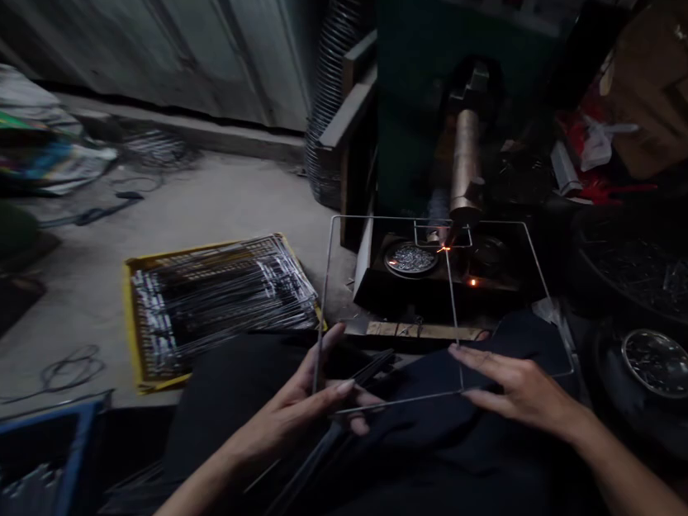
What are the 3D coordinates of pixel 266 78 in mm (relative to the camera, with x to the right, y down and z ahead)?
(-280, -929, 1202)

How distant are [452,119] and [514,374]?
1.701 ft

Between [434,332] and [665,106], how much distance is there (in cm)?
124.5

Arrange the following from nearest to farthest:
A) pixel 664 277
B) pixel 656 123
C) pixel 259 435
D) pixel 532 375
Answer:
pixel 532 375, pixel 259 435, pixel 664 277, pixel 656 123

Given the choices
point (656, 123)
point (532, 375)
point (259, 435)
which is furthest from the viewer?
point (656, 123)

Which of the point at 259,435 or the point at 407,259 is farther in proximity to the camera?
the point at 407,259

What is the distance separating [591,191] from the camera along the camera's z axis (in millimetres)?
598

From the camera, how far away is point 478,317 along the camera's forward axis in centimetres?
97.5

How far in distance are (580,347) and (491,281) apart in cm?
36.3

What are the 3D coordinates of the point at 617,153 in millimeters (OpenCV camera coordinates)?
(868, -473, 573)

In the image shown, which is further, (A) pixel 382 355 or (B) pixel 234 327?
(B) pixel 234 327

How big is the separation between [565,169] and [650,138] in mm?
715

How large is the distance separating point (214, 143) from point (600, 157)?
1.599 m

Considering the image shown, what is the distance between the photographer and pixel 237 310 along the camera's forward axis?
114.5cm

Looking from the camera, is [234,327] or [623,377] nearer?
[623,377]

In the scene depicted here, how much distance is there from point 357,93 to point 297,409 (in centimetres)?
57.2

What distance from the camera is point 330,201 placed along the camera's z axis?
1.281m

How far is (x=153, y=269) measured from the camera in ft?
3.425

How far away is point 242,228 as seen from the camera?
1438 millimetres

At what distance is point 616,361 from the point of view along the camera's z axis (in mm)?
462

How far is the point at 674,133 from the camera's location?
0.468m

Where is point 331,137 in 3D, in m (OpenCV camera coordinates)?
(-0.015, -0.217, 0.388)

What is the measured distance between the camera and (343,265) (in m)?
1.173
